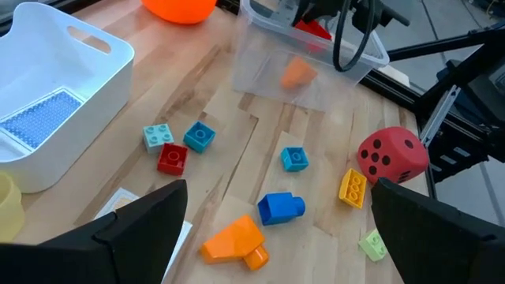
Input: Which direction should the pink-red die at (393, 158) be nudged, right or left, to bring it sideways toward the red plastic two-stud brick at (170, 161) in the picture?
Output: left
Input: Sweeping a sheet leftward across the whole view, which ends up covered first: the pink-red die at (393, 158) or the blue brick at (281, 206)?
Output: the pink-red die
Input: Placing cropped thumbnails of the blue brick at (281, 206) and the red plastic two-stud brick at (170, 161) side by side in their original left-to-right order, which would be at the left end, the red plastic two-stud brick at (170, 161) or the blue brick at (281, 206)?
Output: the red plastic two-stud brick
